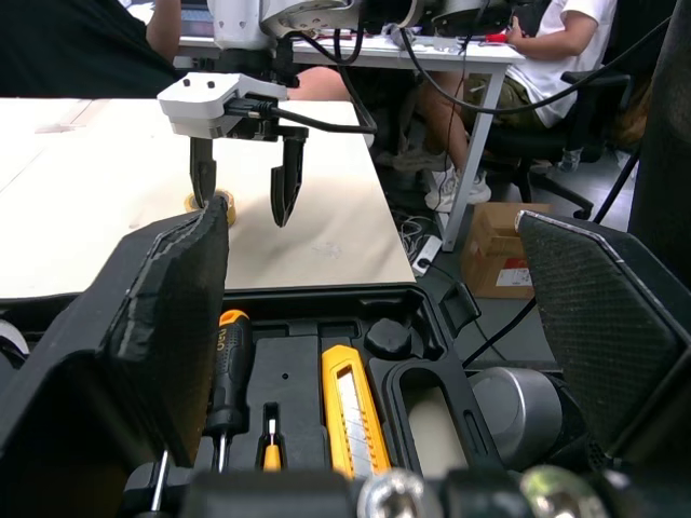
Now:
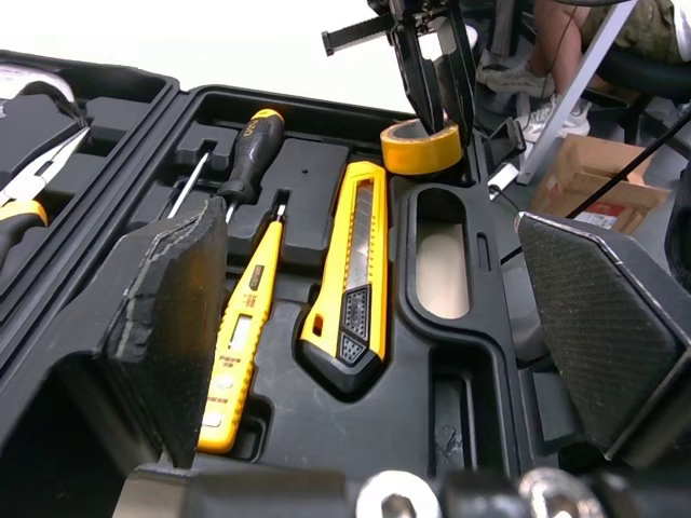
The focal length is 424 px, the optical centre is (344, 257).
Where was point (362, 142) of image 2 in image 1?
[326, 318]
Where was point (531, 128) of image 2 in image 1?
[442, 201]
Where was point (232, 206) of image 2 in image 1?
[224, 437]
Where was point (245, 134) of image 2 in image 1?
[218, 348]
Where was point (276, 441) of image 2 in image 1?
out of view
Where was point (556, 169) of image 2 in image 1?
[475, 237]
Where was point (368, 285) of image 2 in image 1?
hidden
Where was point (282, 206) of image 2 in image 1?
[272, 421]
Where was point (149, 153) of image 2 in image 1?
hidden
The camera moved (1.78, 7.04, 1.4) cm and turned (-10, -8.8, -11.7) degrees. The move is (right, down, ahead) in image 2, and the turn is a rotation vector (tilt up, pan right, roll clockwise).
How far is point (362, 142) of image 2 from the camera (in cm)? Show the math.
In image 1: (326, 318)
Lens distortion: small
Without the rotation = (326, 318) rotated by (10, 8.8, 11.7) degrees = (386, 246)
Shift in y = 246 - 142 = 104 px
Pixels from centre = 246 - 257 = -11 px
Depth = (focal length * move down - pixels from centre * move ahead) / shift = (424 * 7.04 - (-11) * 1.4) / 104 = (2984.96 - (-15.4)) / 104 = 3000.36 / 104 = 28.8 cm
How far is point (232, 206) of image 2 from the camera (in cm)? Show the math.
In image 1: (224, 437)
Lens distortion: small
Without the rotation = (224, 437) rotated by (10, 8.8, 11.7) degrees = (272, 332)
Shift in y = 332 - 206 = 126 px
Pixels from centre = 332 - 257 = 75 px
Depth = (focal length * move down - pixels from centre * move ahead) / shift = (424 * 7.04 - 75 * 1.4) / 126 = (2984.96 - 105) / 126 = 2879.96 / 126 = 22.9 cm
